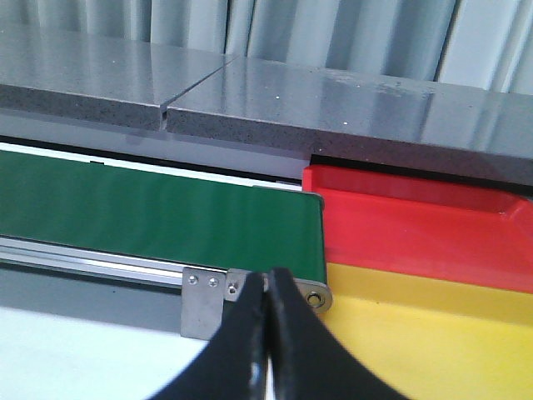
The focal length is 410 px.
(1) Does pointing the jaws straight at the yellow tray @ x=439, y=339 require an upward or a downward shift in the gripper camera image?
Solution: down
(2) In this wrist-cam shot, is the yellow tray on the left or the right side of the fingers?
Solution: right
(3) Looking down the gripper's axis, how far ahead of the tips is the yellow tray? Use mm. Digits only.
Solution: 196
